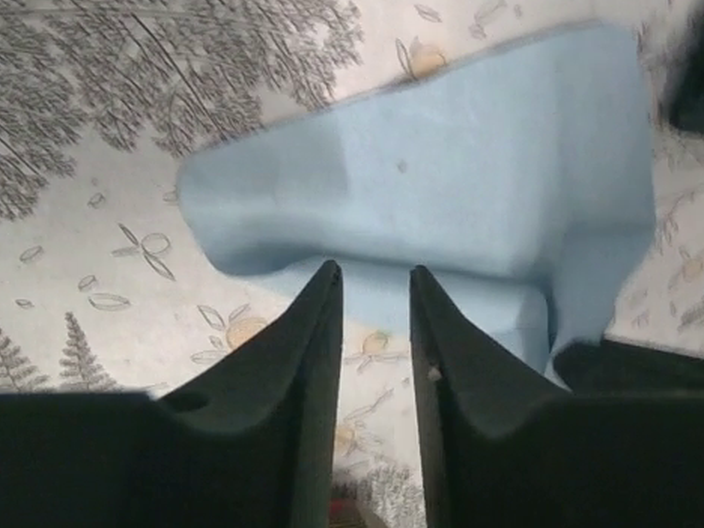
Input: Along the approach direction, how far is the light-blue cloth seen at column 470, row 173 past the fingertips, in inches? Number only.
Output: 1.9
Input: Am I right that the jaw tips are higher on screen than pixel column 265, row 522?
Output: yes
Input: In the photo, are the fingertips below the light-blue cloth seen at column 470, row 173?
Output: yes
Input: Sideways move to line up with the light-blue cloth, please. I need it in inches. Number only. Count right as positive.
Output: 1.1
